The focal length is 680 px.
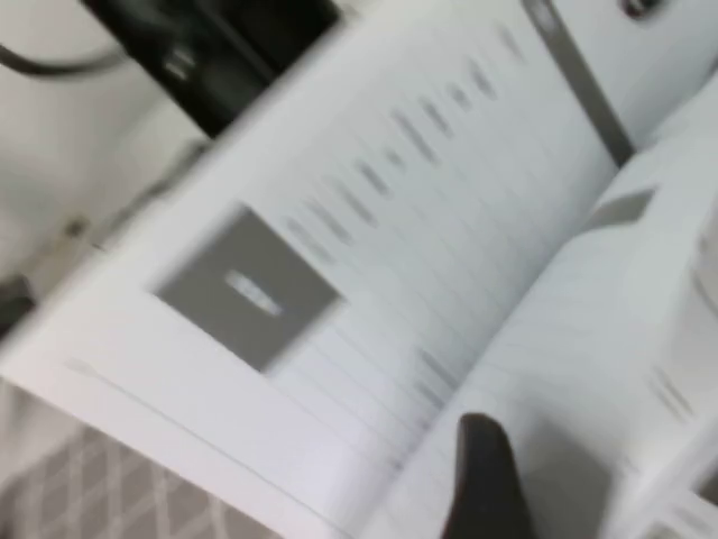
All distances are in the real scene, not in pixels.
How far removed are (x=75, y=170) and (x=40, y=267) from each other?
0.670 ft

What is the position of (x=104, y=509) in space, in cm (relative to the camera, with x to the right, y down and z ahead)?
(-17.1, 15.2, 46.5)

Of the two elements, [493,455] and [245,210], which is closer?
[493,455]

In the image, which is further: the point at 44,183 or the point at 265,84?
the point at 44,183

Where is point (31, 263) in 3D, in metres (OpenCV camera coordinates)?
(-0.473, -0.030, 0.999)

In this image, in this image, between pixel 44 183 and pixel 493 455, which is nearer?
pixel 493 455

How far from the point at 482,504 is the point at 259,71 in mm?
146

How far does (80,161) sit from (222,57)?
0.981 metres

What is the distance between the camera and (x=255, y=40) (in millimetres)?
195

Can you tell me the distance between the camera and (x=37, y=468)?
55.8 centimetres

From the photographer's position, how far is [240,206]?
0.157m

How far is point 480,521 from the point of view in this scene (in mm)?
82

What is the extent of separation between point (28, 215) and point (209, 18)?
104.7 centimetres

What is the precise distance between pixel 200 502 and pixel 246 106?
291mm

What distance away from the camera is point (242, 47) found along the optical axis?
0.193 m

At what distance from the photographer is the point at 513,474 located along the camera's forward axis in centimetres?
9.4

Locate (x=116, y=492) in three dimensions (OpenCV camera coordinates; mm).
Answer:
(-165, 142, 469)

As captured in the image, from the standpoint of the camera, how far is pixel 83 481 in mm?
502

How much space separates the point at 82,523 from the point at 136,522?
0.062m

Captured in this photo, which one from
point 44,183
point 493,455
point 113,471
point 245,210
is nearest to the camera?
point 493,455

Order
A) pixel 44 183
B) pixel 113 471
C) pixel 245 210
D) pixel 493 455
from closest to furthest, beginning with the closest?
1. pixel 493 455
2. pixel 245 210
3. pixel 113 471
4. pixel 44 183

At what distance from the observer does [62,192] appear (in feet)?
3.627

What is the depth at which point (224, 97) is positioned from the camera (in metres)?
0.184
